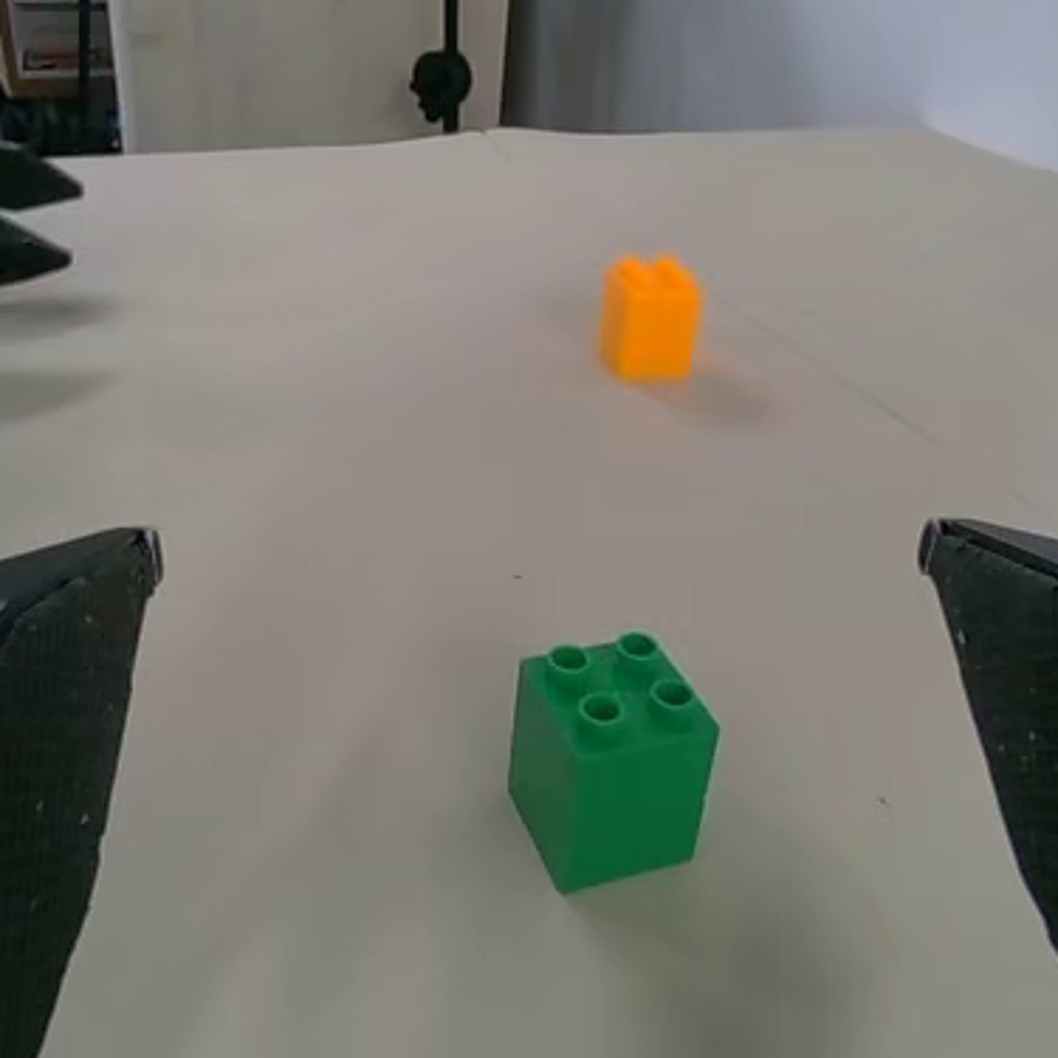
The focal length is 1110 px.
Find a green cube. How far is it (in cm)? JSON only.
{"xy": [613, 754], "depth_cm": 21.1}
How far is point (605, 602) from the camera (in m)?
0.310
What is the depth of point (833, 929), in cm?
21.8
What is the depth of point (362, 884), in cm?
22.4
